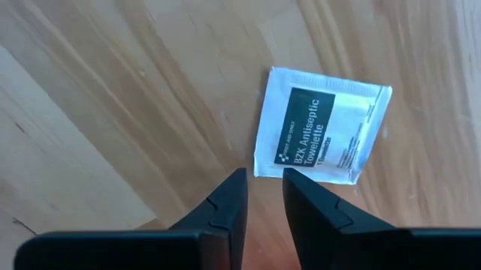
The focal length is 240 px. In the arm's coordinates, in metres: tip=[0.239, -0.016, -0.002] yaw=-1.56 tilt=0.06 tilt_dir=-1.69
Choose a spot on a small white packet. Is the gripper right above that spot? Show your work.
Small white packet: at (323, 113)
Where the gripper would land: (264, 163)
Gap right in the picture ≈ 0.026 m
Gap up in the picture ≈ 0.025 m
Picture right, in the arm's axes = (cos(yaw), sin(yaw)) = (cos(-1.56), sin(-1.56)) = (0.011, -1.000)
Picture up, in the arm's axes = (-sin(yaw), cos(yaw)) = (1.000, 0.011)
Move = gap right * picture right + gap up * picture up = 0.026 * (0.011, -1.000) + 0.025 * (1.000, 0.011) = (0.025, -0.026) m
New position = tip + move = (0.239, -0.016) + (0.025, -0.026) = (0.264, -0.042) m
Distance to move = sqrt(0.025^2 + (-0.026)^2) = 0.036 m
Lined up (within 0.02 m)? 0.036 >= 0.02, so no
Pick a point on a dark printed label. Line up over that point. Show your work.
Dark printed label: at (311, 103)
Where the gripper would land: (264, 163)
Gap right in the picture ≈ 0.020 m
Gap up in the picture ≈ 0.030 m
Picture right, in the arm's axes = (cos(yaw), sin(yaw)) = (cos(-1.56), sin(-1.56)) = (0.011, -1.000)
Picture up, in the arm's axes = (-sin(yaw), cos(yaw)) = (1.000, 0.011)
Move = gap right * picture right + gap up * picture up = 0.020 * (0.011, -1.000) + 0.030 * (1.000, 0.011) = (0.030, -0.020) m
New position = tip + move = (0.239, -0.016) + (0.030, -0.020) = (0.269, -0.036) m
Distance to move = sqrt(0.030^2 + (-0.020)^2) = 0.036 m
Lined up already (within 0.02 m)? 0.036 >= 0.02, so no
